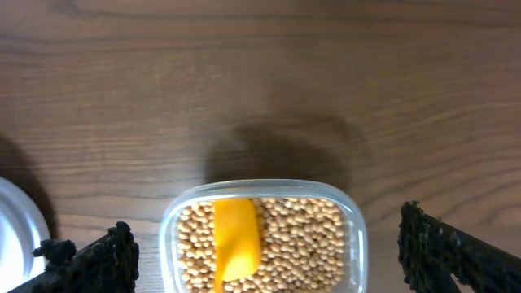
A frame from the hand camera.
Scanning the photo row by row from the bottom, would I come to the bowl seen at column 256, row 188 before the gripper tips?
no
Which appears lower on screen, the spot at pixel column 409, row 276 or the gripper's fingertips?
the spot at pixel column 409, row 276
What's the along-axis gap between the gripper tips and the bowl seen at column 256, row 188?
0.097m
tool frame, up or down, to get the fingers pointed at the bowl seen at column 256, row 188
down
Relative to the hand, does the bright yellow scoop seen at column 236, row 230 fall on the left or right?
left
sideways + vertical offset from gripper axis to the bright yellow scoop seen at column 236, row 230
0.016m left, 0.068m down
